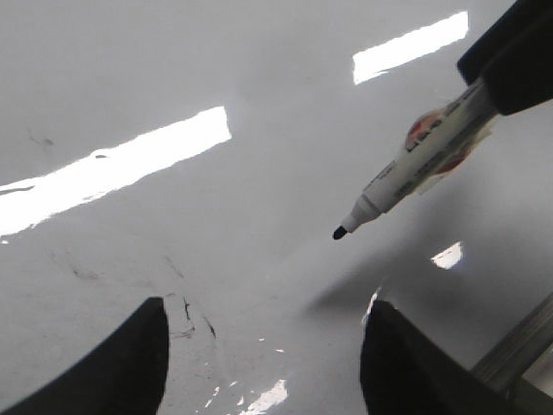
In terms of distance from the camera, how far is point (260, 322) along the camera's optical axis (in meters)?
0.24

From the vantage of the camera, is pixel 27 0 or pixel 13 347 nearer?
pixel 13 347

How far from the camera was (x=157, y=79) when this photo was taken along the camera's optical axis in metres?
0.27

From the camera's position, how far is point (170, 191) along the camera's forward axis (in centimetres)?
24.7

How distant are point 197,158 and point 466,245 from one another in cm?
17.9

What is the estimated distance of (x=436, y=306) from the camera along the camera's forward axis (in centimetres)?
28.2

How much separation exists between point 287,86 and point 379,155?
2.93 inches

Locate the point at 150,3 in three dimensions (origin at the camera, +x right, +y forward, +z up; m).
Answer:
(-0.077, 0.289, 0.124)

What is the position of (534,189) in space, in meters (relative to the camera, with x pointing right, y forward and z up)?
(0.191, 0.361, 0.013)

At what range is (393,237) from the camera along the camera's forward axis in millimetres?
290

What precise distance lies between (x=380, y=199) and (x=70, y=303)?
0.14 m

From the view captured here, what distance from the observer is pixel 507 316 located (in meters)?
0.30

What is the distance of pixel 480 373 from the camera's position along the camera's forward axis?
0.896 feet

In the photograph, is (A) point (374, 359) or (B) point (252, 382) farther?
(B) point (252, 382)

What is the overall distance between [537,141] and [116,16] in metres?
0.33

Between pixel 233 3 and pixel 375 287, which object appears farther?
pixel 233 3

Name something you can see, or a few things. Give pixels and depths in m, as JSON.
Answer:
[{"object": "marker", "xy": [412, 162], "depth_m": 0.207}]

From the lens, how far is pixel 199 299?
0.757 feet
